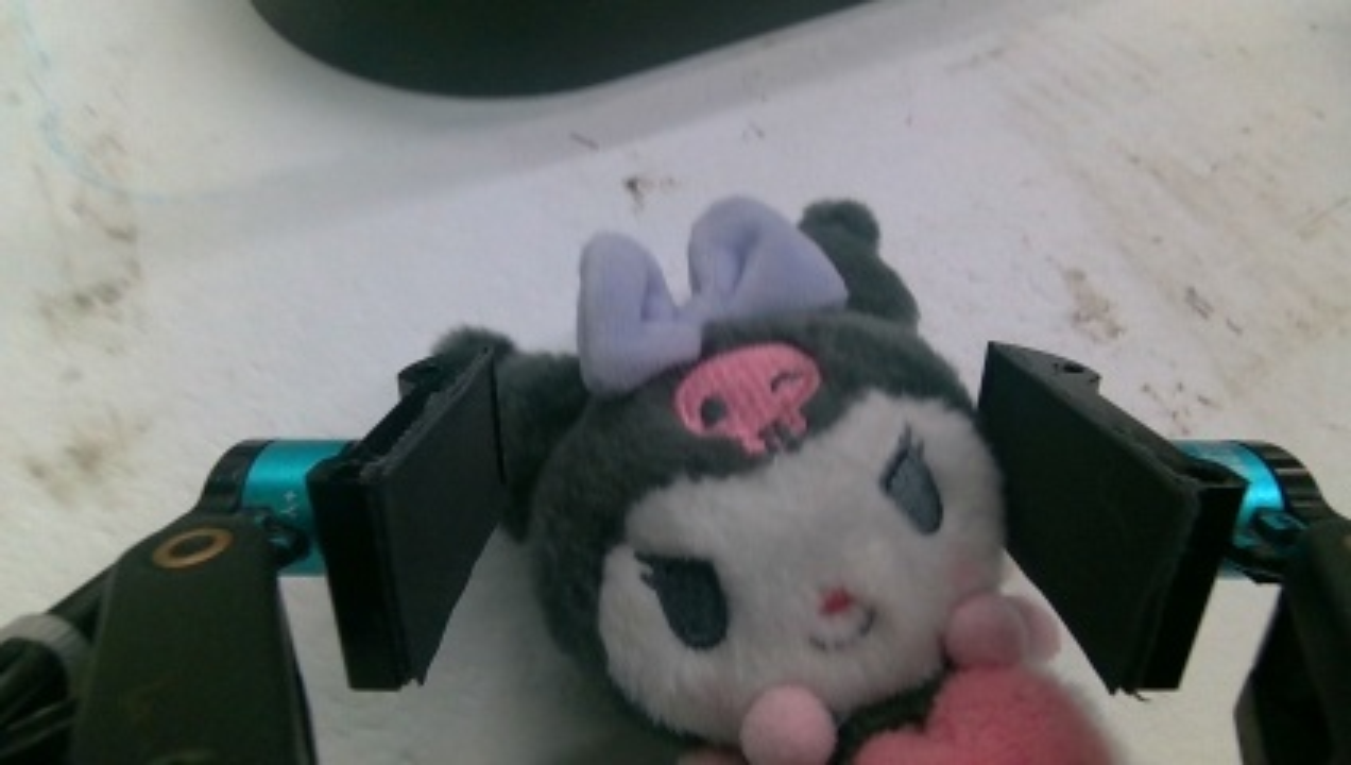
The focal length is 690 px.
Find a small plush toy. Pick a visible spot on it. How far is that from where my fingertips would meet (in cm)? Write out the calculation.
Where the fingertips would meet: at (734, 428), depth ≈ 11.4 cm
Small plush toy: at (756, 514), depth ≈ 8.0 cm
Forward = object depth − fingertip depth = 8.0 − 11.4 = -3.4 cm
Right of the fingertips ≈ 0.0 cm
Down from the fingertips ≈ 0.8 cm
Distance = √(forward² + right² + down²) = √((-3.4)² + 0.0² + 0.8²) = 3.5 cm
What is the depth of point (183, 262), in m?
0.15
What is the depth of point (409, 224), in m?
0.16
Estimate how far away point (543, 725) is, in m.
0.11
